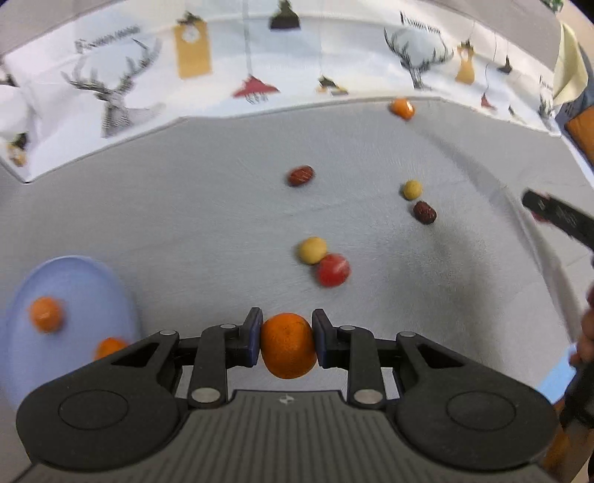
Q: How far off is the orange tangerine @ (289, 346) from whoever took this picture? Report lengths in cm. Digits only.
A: 11.6
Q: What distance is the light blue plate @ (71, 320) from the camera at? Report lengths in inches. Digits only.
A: 8.3
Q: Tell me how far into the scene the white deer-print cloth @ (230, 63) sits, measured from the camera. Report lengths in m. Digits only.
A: 0.405
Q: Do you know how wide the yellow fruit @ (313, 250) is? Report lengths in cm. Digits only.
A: 2.8
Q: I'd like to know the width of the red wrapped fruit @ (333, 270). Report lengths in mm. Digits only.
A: 34
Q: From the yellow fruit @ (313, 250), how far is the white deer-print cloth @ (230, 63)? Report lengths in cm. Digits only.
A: 37.9
